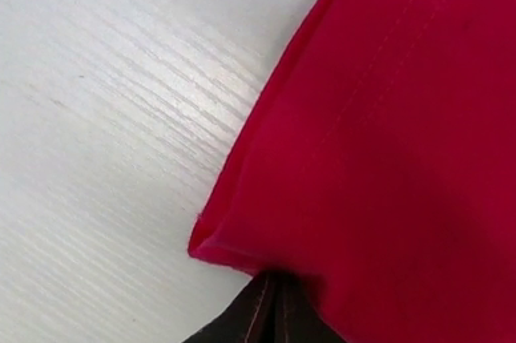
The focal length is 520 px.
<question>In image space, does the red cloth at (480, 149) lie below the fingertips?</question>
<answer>No.</answer>
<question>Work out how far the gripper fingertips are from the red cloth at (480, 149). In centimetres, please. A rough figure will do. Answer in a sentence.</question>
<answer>The separation between the fingertips and the red cloth at (480, 149) measures 7 cm.</answer>
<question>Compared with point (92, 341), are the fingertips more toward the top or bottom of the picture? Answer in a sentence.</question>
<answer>The fingertips are nearer the top of the picture than point (92, 341).</answer>
